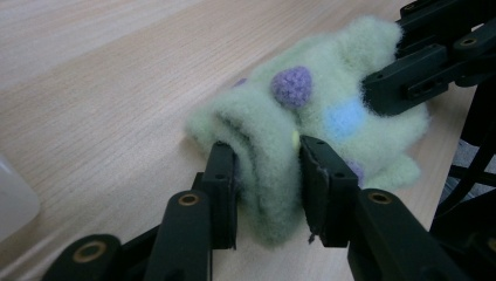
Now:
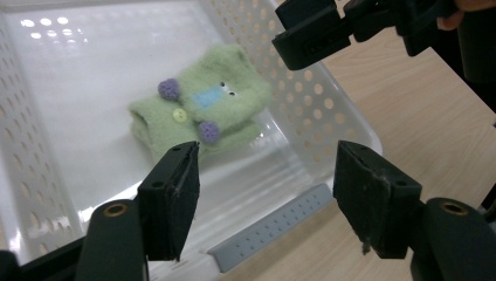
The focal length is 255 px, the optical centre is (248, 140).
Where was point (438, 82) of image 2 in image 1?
out of view
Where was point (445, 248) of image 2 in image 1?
on the gripper
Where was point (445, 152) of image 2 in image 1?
hidden
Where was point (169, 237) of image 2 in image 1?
on the gripper
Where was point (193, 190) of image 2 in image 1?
on the gripper
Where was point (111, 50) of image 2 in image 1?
out of view
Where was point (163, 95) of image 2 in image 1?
moved
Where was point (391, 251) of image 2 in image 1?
on the gripper
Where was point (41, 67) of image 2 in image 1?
out of view
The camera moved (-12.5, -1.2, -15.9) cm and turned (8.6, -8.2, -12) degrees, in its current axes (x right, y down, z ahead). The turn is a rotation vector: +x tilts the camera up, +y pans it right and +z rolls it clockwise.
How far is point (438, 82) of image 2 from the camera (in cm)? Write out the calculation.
Same point in image 1: out of view, so can't triangulate
Estimated depth ~ 41.6 cm
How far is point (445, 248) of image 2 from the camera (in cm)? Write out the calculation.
Same point in image 1: it moves with the camera, so can't triangulate
Estimated depth ~ 5.3 cm
